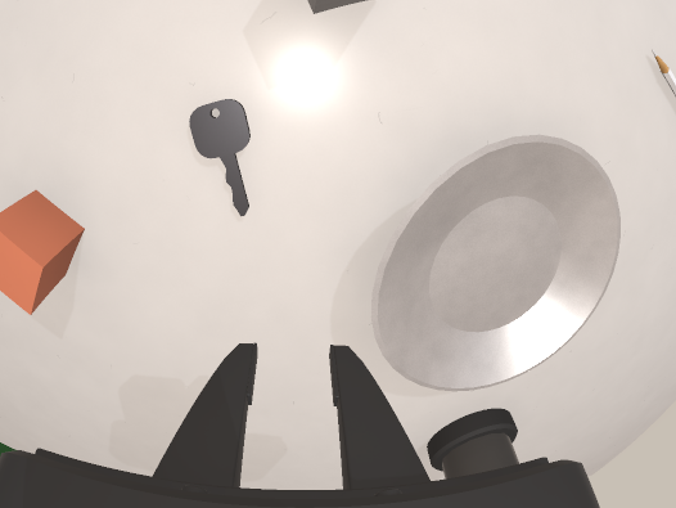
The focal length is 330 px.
**Estimate the straight-line distance from the gripper tips to point (623, 256). Tell me briefly.**
Roughly 23.8 centimeters.

**Please find the distance between the plate @ (496, 264) and the gripper's fingertips. Tell me briefly.**
Around 12.2 centimeters, I'd say.

**From the tips of the fingers, how far forward along the approach axis is the key @ (224, 142)? Tell me briefly.**
Around 6.0 centimeters to go.

**What is the lateral distance, with direction, from the gripper tips to the cube @ (30, 250)? Tell me briefly.**
11.8 centimeters left, more or less.

